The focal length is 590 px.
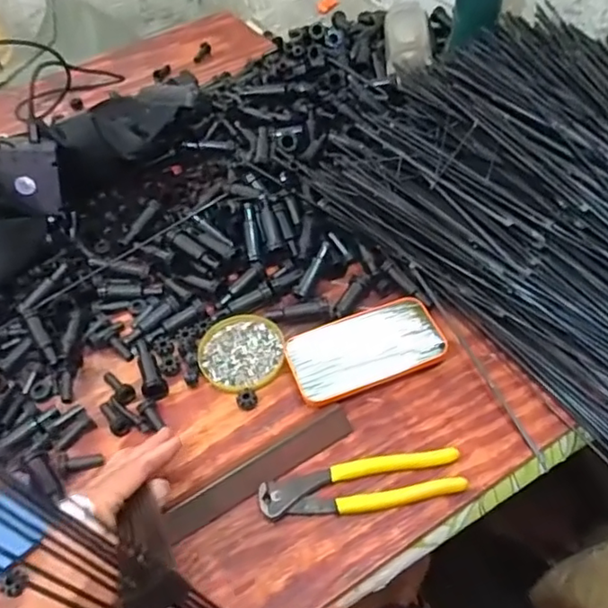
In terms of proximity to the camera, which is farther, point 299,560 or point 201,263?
point 201,263

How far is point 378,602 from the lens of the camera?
1065mm

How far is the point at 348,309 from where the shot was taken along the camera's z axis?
1.984 ft

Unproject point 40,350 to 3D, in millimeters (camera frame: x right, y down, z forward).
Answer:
(-263, 47, 592)

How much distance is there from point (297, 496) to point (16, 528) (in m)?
0.23

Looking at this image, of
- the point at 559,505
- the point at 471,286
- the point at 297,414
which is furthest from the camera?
the point at 559,505

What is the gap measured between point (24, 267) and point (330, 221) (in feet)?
1.10

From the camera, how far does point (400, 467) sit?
0.50 m

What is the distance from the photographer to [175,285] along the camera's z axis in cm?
64.5

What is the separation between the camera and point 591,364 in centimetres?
54.0

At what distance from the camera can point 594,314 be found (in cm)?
56.3

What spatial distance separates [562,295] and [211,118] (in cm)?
51.2

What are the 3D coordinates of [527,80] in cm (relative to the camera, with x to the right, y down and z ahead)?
(25.0, -25.0, 66.6)

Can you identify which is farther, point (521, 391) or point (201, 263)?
point (201, 263)

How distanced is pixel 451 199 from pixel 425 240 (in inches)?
2.16

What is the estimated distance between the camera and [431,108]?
686mm

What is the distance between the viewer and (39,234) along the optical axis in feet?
2.21

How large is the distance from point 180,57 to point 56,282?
1.745 ft

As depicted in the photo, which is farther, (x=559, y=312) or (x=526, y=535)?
(x=526, y=535)

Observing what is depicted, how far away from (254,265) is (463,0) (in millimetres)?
453

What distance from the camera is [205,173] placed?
0.76 meters

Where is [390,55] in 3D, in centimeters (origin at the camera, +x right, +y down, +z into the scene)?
(12.1, -34.9, 83.2)

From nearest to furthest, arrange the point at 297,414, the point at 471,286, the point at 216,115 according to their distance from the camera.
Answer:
the point at 297,414 < the point at 471,286 < the point at 216,115
